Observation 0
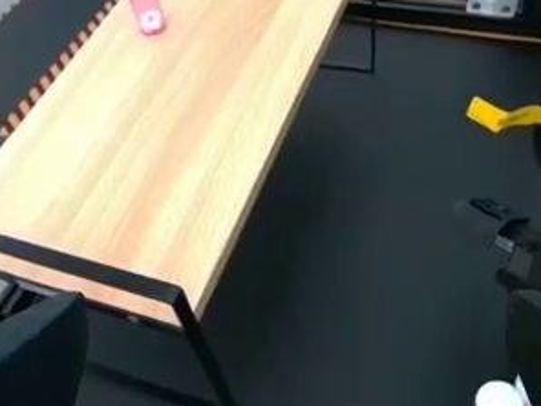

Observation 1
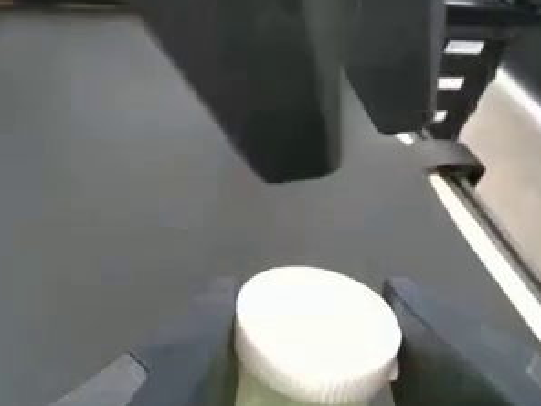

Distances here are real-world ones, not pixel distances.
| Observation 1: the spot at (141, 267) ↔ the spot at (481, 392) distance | 23.4 cm. |
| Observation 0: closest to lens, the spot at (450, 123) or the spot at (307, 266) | The spot at (307, 266). |
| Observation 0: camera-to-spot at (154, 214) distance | 36.6 cm. |
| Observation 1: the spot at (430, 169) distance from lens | 40.0 cm. |
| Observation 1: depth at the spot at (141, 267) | 28.5 cm. |
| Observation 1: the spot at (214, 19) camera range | 7.7 cm. |
